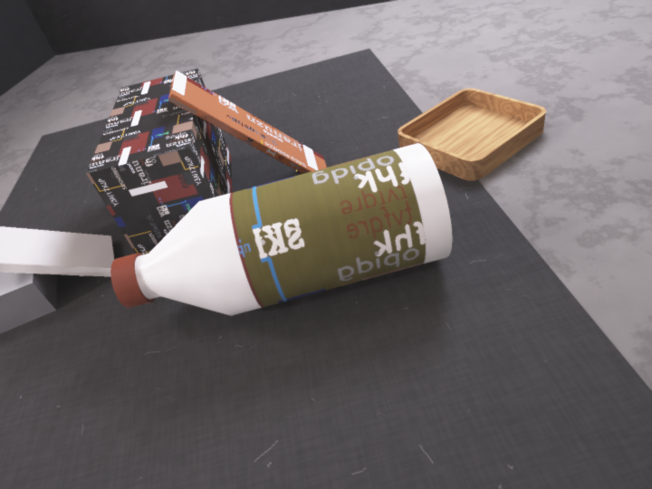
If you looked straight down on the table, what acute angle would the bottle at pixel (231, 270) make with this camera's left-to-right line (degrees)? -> 11 deg
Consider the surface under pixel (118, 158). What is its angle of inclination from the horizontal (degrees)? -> 0 deg
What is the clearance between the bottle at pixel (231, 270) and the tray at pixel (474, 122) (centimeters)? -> 5.1 cm
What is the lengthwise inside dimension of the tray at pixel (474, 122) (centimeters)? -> 8.5 cm
